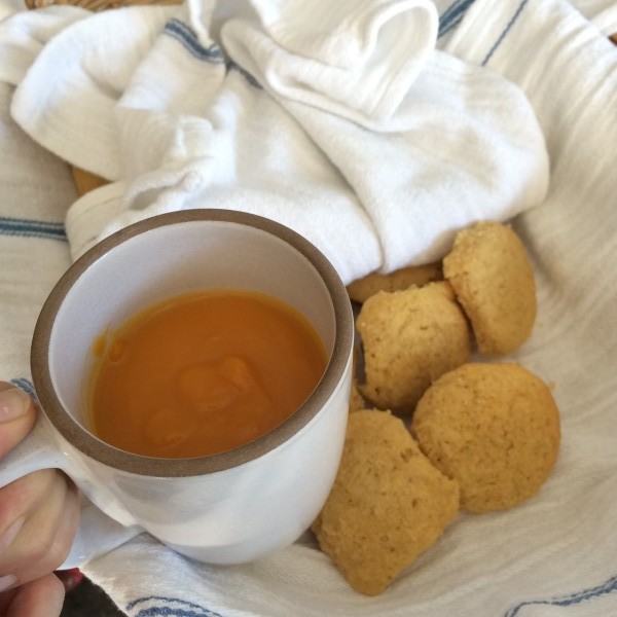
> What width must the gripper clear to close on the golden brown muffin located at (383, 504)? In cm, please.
6.1
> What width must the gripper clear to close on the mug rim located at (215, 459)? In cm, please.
8.6
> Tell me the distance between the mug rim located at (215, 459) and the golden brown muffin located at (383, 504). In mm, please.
109
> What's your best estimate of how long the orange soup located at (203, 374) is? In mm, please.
69
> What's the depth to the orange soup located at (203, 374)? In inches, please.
12.3
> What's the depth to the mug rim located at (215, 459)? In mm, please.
274
